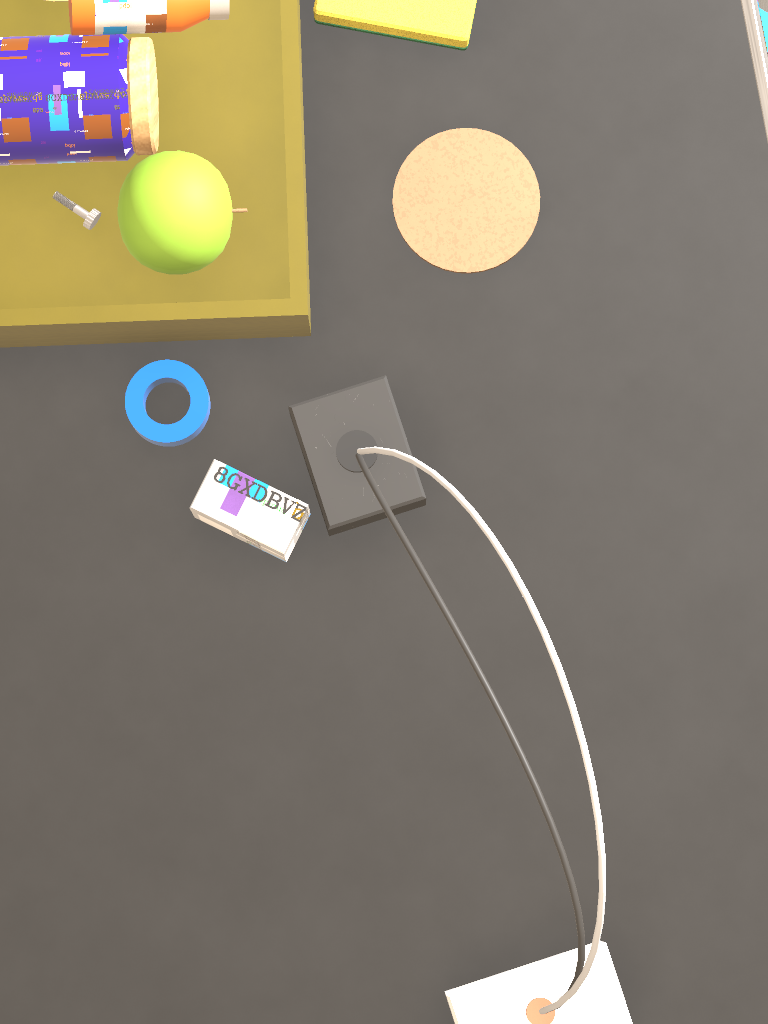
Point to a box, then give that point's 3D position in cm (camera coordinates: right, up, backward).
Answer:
[250,510], at (-8.8, 0.1, -190.2)

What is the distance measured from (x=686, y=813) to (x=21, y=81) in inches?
25.80

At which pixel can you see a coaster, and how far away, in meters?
(466, 200), 1.978 meters

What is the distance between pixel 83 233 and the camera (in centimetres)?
197.7

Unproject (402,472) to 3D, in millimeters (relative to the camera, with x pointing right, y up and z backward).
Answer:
(12, 26, -1918)

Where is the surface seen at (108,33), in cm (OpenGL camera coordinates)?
(-18.3, 31.8, -192.1)

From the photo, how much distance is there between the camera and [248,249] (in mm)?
1975

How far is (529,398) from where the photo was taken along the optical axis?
6.445 feet

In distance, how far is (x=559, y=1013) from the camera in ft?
6.079

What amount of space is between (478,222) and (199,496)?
274 mm

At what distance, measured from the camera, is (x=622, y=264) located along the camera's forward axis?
1976 millimetres

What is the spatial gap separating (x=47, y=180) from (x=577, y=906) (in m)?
0.618

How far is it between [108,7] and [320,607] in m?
0.422

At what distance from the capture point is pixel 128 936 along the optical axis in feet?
6.298

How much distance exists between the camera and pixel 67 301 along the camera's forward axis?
1971 millimetres

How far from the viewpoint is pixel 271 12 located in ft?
6.548
